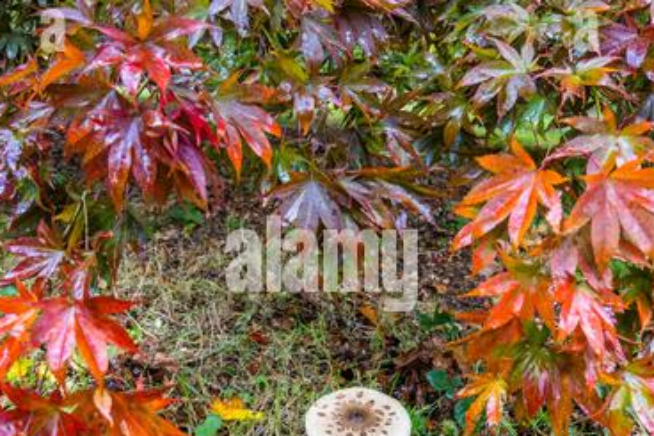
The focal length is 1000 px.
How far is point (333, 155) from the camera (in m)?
1.121
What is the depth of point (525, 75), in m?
1.049
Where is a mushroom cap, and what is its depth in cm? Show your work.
Location: (358, 426)
Edges: (306, 422), (409, 429)
Span in pixels = √((409 - 306)² + (429 - 422)²) = 103 px
Actual span ≈ 12.8 cm
Depth = focal length × actual span / span in pixels = 1000 × 12.8 / 103 = 124.3 cm
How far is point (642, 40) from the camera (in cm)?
104.5
